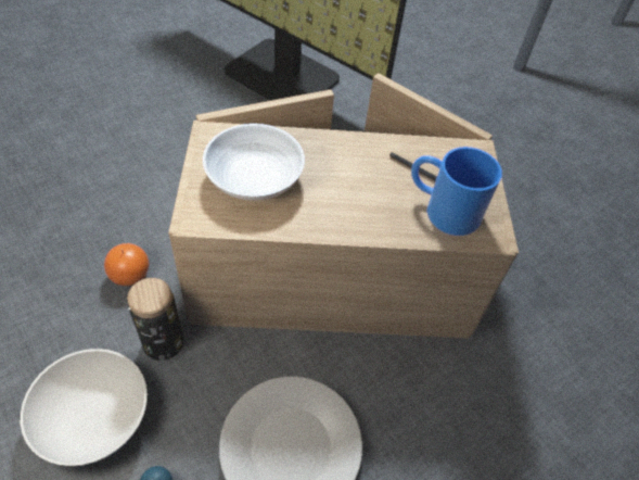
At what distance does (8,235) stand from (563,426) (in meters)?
0.944

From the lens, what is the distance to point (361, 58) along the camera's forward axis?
1.138m

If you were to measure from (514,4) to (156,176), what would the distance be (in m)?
1.073

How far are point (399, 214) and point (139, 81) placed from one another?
0.753 m

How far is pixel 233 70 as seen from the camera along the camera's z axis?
4.287 feet

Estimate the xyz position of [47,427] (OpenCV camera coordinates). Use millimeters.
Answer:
(-368, 253, 807)

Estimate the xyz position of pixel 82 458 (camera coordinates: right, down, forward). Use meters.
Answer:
(-0.309, 0.286, 0.780)

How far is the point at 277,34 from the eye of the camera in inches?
49.51

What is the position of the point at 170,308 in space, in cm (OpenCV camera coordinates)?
(-20.2, 9.4, 80.8)

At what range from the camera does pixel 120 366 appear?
848mm

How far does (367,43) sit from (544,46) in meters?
0.600

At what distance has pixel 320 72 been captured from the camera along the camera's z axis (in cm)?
132.3

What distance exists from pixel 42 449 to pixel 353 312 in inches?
17.95

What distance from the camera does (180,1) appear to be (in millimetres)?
1471

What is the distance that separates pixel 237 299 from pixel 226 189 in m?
0.190

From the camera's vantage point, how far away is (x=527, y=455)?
0.843m

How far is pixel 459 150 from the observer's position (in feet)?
2.476

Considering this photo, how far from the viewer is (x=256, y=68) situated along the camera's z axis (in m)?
1.314
